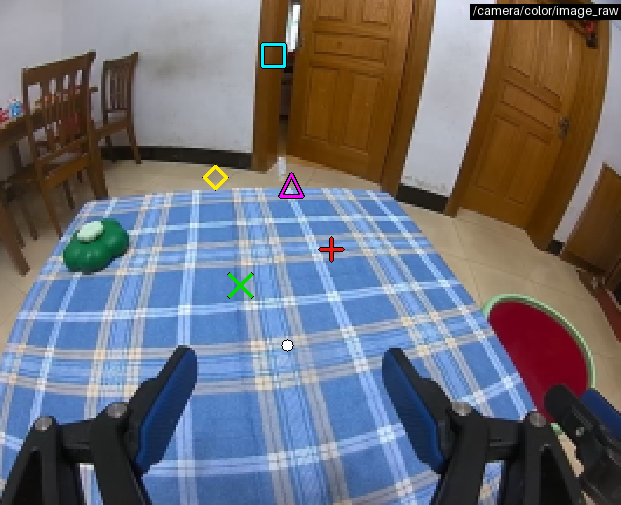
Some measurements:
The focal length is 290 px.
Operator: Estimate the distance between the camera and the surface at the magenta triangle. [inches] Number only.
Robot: 70.1
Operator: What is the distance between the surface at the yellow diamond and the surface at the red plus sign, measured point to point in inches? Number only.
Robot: 65.1
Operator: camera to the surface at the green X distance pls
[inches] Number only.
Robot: 11.6
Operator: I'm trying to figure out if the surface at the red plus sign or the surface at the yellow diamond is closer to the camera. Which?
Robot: surface at the red plus sign
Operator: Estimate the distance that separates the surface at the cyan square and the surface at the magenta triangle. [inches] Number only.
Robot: 33.3
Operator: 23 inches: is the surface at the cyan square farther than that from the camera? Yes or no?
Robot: yes
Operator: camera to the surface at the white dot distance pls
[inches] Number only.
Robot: 9.6
